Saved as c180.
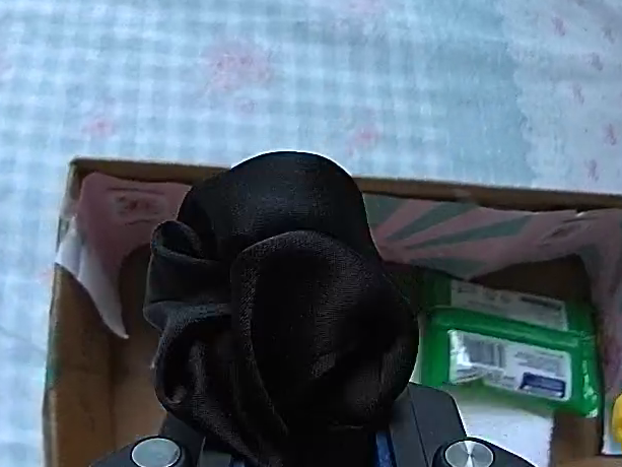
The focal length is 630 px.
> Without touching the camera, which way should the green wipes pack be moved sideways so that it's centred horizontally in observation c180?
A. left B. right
A
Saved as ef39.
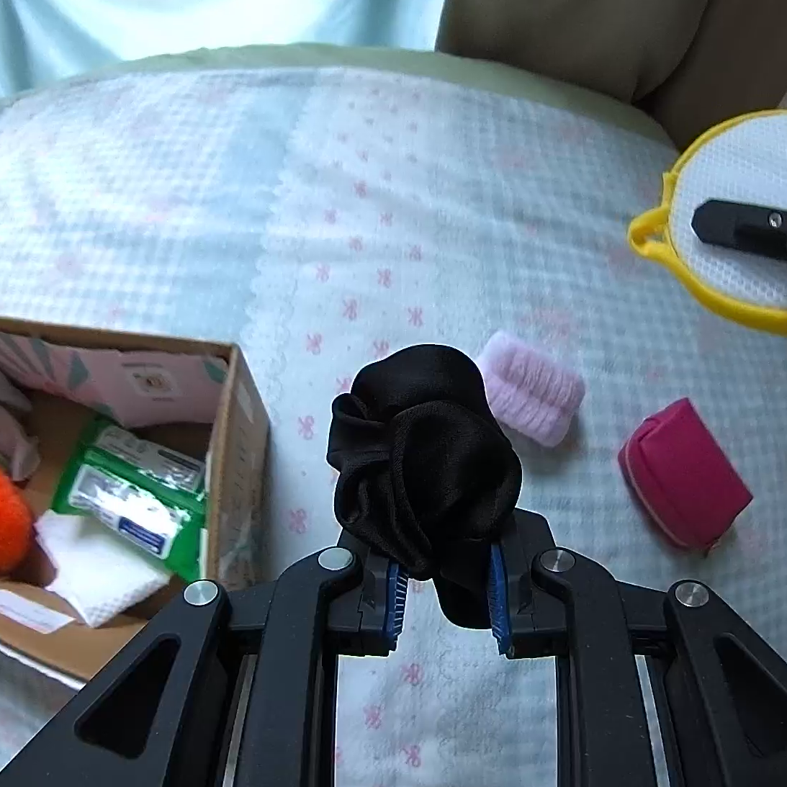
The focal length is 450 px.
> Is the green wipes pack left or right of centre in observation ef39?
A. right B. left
B
